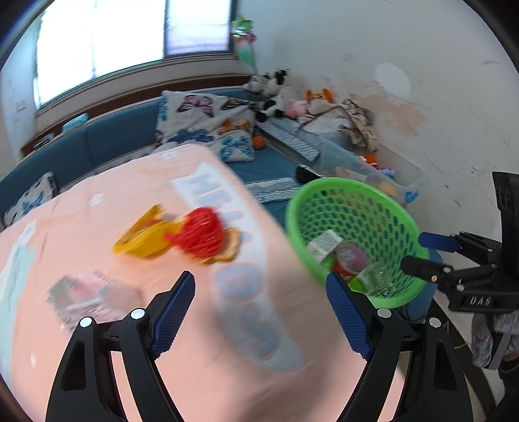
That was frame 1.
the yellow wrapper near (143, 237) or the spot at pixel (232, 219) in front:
yellow wrapper near (143, 237)
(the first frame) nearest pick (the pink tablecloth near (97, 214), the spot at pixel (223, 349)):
spot at pixel (223, 349)
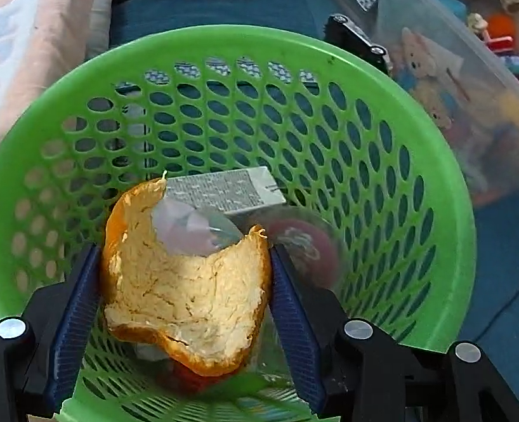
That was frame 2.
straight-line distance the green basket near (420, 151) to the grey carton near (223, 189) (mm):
158
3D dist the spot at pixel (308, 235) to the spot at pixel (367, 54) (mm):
458
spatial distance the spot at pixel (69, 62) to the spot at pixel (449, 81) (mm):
499
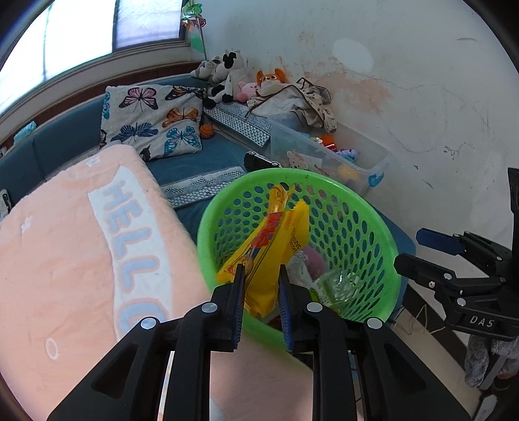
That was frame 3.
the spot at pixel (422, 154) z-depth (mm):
530
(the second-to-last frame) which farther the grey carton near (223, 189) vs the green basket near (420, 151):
grey carton
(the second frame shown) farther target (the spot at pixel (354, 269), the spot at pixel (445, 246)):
spot at pixel (354, 269)
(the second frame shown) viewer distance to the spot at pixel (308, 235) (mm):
353
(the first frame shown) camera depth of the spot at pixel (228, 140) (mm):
1030
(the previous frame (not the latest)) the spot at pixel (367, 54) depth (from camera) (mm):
658
